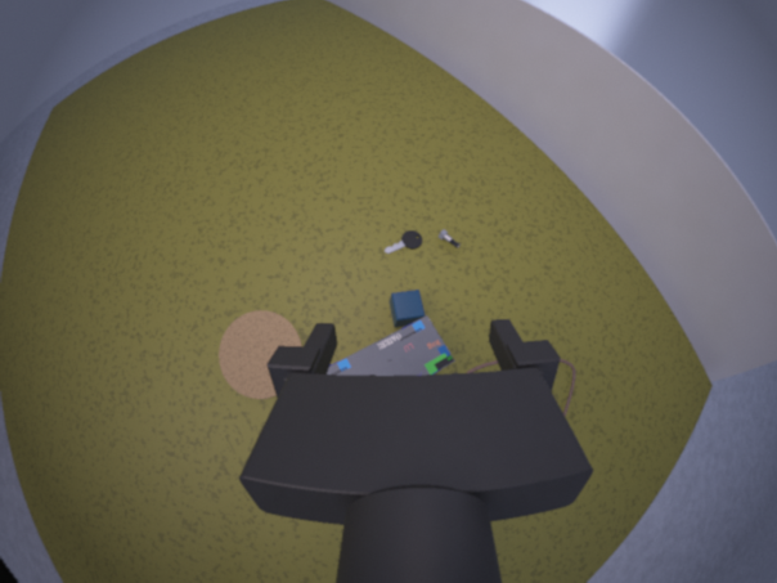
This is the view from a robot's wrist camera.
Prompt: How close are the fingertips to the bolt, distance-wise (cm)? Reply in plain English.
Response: From the fingertips, the distance to the bolt comes to 24.7 centimetres.

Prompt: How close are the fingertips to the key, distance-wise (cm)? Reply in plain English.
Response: From the fingertips, the distance to the key comes to 23.8 centimetres.

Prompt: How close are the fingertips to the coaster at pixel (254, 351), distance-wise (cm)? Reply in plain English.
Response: From the fingertips, the distance to the coaster comes to 22.7 centimetres.

